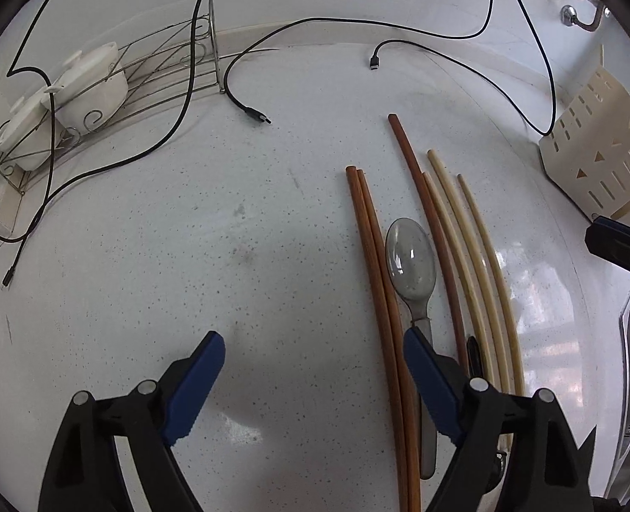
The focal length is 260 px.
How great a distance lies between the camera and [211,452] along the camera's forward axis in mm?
107

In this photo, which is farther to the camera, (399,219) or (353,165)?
(353,165)

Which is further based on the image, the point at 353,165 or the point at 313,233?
the point at 353,165

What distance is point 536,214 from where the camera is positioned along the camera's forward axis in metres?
0.181

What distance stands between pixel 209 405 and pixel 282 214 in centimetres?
12.2

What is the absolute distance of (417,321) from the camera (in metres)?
0.134

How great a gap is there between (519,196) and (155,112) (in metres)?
0.367

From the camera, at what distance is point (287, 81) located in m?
0.219

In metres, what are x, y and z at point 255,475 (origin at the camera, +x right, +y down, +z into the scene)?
(-0.034, 0.121, 0.104)

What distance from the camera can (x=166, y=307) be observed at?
13.6 cm

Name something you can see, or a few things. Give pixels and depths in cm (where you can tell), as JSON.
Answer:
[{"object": "metal spoon", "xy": [411, 262], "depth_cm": 14.2}, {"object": "wire dish rack", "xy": [215, 50]}]

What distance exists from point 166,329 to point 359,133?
19.8 cm

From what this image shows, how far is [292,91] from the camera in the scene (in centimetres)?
21.2

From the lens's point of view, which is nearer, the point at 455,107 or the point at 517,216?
the point at 517,216

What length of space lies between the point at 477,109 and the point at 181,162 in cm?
32.3

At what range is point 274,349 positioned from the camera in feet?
0.433

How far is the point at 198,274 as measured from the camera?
0.474 feet

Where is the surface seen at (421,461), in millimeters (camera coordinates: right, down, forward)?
(63, 120, 108)
